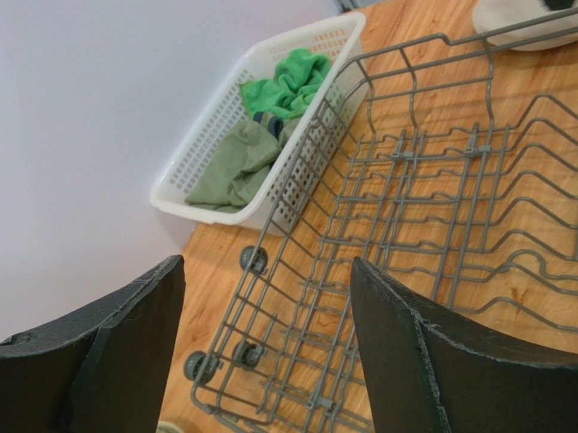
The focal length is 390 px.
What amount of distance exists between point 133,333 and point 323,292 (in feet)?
1.20

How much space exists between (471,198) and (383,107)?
0.730 ft

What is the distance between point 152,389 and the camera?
10.6 centimetres

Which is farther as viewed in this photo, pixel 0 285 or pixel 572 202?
pixel 0 285

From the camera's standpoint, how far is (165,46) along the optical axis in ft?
1.96

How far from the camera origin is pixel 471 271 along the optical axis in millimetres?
364

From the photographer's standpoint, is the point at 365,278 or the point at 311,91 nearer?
the point at 365,278

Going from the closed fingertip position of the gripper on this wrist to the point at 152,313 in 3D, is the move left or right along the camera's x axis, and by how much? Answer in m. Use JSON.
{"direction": "left", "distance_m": 0.029}

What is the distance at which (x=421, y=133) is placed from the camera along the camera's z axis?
49.5cm

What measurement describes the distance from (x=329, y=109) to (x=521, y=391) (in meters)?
0.47

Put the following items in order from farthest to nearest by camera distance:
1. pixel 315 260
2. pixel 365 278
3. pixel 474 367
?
pixel 315 260 → pixel 365 278 → pixel 474 367

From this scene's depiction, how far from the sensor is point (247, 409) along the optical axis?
41.9cm

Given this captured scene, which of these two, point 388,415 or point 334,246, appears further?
point 334,246

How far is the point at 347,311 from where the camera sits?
41.4 centimetres

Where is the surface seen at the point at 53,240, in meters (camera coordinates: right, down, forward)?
(-0.328, 0.033, 0.526)

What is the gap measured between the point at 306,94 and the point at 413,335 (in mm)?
531

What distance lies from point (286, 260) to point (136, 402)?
0.42 metres

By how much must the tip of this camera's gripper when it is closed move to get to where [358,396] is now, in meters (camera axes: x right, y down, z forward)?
(0.072, 0.145, 0.210)

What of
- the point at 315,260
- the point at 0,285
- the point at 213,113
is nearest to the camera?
the point at 315,260

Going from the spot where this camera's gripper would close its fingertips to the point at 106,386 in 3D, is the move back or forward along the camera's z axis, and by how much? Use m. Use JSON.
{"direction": "back", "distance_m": 0.073}

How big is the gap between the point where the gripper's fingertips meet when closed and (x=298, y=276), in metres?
0.34

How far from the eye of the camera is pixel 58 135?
1.675 ft

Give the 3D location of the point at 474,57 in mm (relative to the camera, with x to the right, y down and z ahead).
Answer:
(239, -205, 515)

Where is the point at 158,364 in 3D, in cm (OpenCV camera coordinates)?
(-3.8, 4.3, 11.1)

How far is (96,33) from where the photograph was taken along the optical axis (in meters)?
0.53

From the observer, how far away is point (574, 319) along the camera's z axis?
11.82 inches

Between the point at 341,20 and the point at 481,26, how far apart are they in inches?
7.25
